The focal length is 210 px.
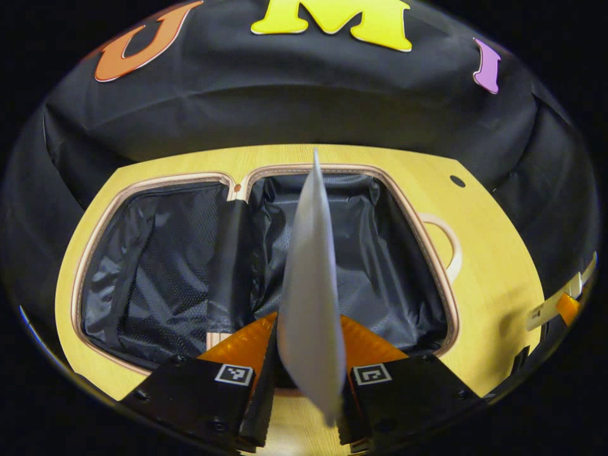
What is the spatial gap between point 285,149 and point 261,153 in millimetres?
58

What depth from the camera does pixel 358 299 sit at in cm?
21.4

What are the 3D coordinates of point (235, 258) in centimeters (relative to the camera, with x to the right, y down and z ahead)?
(-6.6, 3.3, 18.4)

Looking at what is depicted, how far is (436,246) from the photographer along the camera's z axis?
301mm

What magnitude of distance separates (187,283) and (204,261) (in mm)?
34

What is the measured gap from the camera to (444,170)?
46.0cm

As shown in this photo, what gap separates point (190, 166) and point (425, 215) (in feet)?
1.67

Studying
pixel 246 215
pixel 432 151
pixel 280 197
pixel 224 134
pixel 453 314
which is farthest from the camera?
pixel 432 151

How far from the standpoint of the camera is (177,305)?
16.4 centimetres

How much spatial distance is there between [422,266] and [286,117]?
0.40 metres

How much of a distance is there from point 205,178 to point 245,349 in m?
0.26

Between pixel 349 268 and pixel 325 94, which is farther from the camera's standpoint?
pixel 325 94

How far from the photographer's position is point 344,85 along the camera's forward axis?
306 millimetres

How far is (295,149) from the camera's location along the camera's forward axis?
16.92 inches

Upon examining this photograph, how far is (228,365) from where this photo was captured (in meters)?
0.06

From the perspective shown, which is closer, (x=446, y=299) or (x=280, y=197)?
(x=446, y=299)

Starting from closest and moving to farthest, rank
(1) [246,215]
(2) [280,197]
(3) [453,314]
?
1. (3) [453,314]
2. (1) [246,215]
3. (2) [280,197]

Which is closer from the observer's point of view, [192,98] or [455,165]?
[192,98]

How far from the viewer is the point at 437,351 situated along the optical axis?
0.13 meters

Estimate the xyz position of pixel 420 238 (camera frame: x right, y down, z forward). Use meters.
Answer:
(0.138, 0.014, 0.211)

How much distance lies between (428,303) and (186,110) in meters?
0.56

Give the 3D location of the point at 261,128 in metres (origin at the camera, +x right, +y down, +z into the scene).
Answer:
(-0.094, -0.248, 0.387)

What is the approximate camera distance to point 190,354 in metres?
0.13
